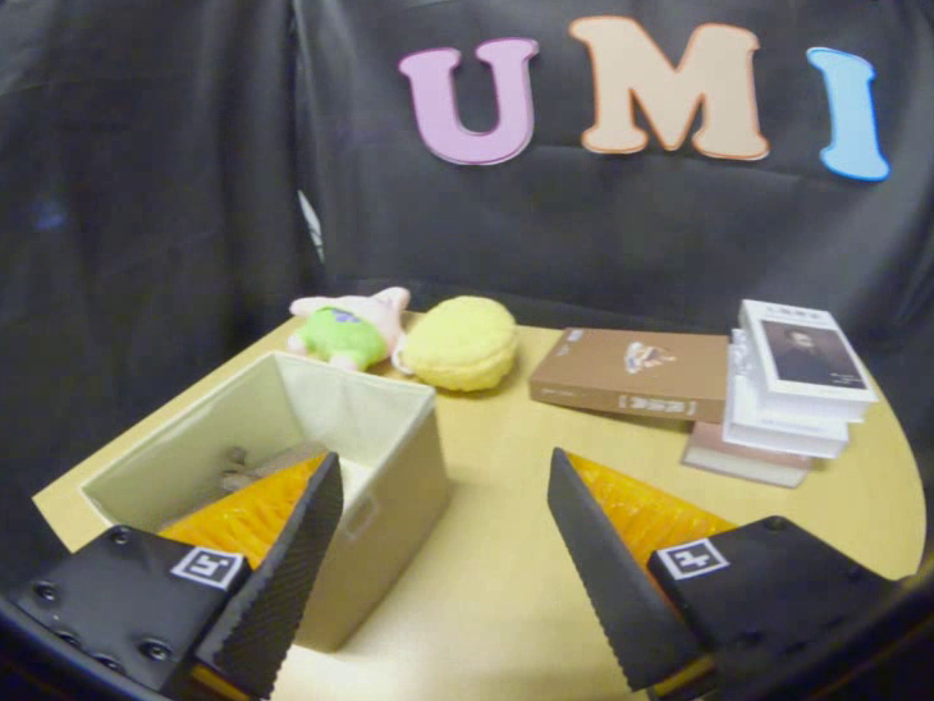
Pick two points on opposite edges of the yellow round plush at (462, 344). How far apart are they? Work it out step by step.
True size ≈ 15.7 cm
Edge pixels: (403, 344), (516, 344)
Size in pixels = 516 − 403 = 113 px
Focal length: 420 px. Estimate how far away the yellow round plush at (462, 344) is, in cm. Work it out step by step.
Distance from the camera = focal length × true size / size in pixels = 420 × 15.7 / 113 = 58.4 cm
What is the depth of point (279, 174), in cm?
91.0
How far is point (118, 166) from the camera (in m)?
0.523
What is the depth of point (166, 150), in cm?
61.2
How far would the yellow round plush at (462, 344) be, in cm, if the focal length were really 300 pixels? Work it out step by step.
Distance from the camera = focal length × true size / size in pixels = 300 × 15.7 / 113 = 41.7 cm
